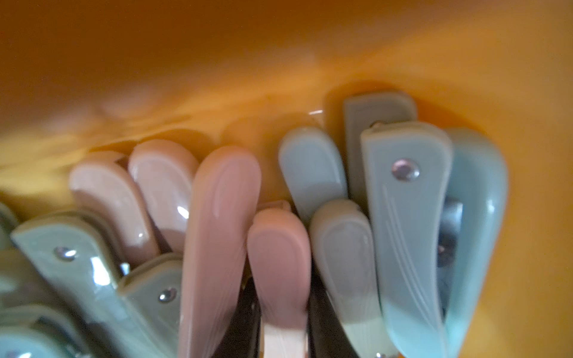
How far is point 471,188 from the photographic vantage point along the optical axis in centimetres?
7.1

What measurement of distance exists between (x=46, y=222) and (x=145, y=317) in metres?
0.05

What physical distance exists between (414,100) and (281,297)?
88mm

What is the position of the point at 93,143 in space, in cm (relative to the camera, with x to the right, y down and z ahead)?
(-7.2, -1.3, 7.6)

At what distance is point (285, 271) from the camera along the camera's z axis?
78 millimetres

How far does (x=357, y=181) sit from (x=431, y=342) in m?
0.07

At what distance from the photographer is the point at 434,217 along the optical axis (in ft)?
0.23

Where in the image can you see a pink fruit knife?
[279, 253]

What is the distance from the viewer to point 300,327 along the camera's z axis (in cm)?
8.3

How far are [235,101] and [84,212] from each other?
0.07 metres

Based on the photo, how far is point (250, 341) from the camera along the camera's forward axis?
6.3 cm

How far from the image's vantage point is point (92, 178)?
2.89 inches

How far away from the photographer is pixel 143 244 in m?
0.08

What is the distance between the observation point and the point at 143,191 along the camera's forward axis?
0.08 metres

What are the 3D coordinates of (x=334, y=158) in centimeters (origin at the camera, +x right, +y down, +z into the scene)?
(2.0, -0.7, 7.8)
